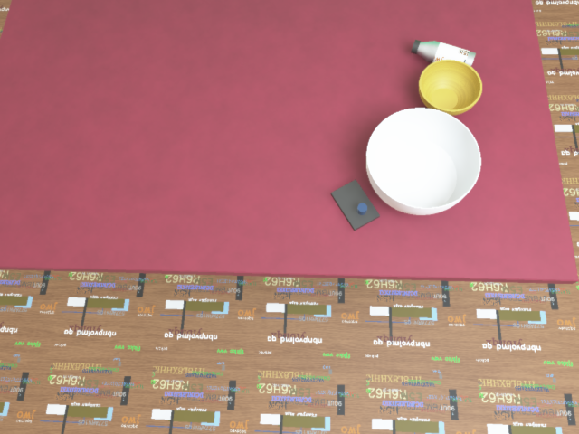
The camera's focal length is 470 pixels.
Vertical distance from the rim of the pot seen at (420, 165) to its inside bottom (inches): 3
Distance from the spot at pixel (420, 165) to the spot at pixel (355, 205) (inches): 7
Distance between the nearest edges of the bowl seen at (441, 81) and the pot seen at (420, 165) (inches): 1
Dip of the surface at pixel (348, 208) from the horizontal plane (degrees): 1
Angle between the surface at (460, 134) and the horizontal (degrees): 84
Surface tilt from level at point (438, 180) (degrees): 0
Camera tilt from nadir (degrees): 20
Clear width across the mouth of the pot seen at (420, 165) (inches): 8
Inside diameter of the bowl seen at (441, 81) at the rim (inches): 5
